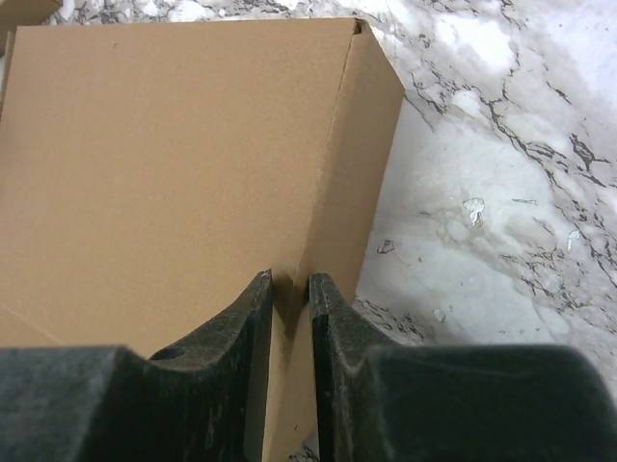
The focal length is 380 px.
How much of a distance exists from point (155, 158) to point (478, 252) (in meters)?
0.160

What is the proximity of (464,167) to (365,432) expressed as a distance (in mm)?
161

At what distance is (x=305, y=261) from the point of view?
14.6 cm

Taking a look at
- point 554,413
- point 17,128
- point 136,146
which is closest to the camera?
point 554,413

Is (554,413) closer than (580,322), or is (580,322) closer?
(554,413)

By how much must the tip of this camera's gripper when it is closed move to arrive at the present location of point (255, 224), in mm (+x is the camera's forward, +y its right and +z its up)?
(6, -15, 22)

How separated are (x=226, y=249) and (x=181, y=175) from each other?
4.4 cm

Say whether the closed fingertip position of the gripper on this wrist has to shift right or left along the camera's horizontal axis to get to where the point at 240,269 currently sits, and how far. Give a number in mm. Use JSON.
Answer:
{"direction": "left", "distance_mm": 22}

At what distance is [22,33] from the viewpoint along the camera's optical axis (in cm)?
24.8

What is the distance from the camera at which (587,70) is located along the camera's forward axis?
0.156 metres

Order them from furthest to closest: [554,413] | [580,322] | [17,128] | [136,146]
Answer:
[17,128] → [136,146] → [580,322] → [554,413]

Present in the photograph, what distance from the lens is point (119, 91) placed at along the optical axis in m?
0.199

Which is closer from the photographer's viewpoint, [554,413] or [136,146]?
[554,413]

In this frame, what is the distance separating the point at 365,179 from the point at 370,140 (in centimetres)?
1.8

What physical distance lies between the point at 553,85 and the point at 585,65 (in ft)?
0.042

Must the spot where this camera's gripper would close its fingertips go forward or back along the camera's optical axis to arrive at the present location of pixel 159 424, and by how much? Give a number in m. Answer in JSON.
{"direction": "back", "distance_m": 0.109}

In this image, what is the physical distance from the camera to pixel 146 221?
7.33 inches

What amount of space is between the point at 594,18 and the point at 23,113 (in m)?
0.316

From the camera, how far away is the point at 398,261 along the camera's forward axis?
0.627 feet

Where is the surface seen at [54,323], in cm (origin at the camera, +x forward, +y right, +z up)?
(22.0, -15.0, -5.4)

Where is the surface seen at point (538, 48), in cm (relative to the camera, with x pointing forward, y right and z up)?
(16.4, 10.0, 8.1)

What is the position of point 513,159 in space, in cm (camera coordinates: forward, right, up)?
(16.8, 9.0, 3.3)

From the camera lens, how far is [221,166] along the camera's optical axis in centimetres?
16.5

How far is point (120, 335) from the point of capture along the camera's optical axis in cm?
19.2

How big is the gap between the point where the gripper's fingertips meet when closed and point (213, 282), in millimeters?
39

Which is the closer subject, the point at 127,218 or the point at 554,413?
the point at 554,413

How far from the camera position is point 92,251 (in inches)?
8.10
